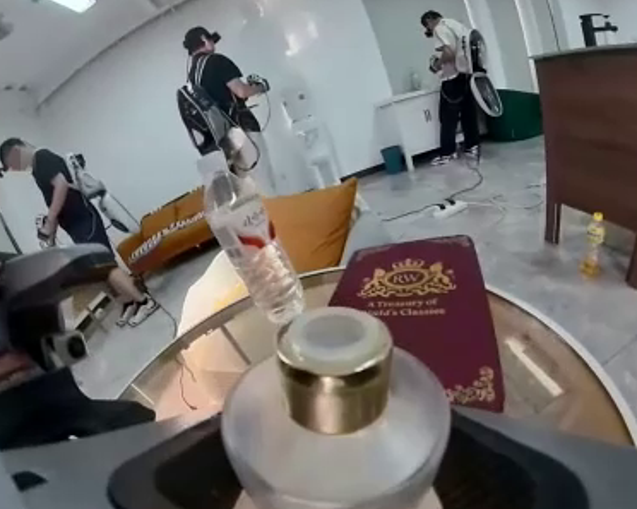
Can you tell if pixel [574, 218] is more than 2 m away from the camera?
nope
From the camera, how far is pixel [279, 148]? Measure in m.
3.063 m
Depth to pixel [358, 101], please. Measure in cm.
291.4 cm
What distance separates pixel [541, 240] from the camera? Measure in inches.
37.6 in
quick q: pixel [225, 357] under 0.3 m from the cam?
nope
